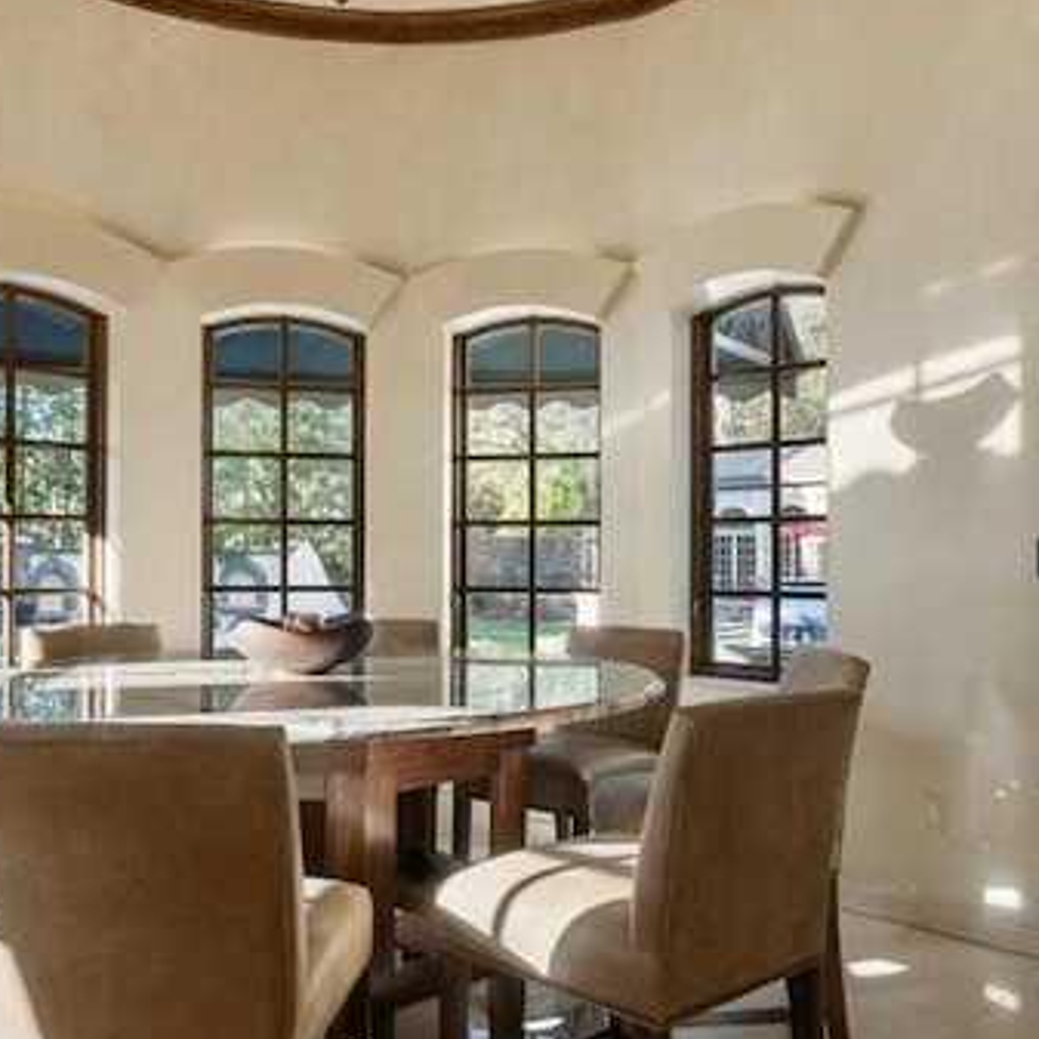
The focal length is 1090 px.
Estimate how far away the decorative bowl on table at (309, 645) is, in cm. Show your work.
Edge pixels: (230, 645), (369, 641)
Real span ~ 33.5 cm
Span in pixels = sqrt((369 - 230)**2 + (645 - 641)**2) = 139 px
Depth = focal length * real span / span in pixels = 1090 * 33.5 / 139 = 262.7 cm
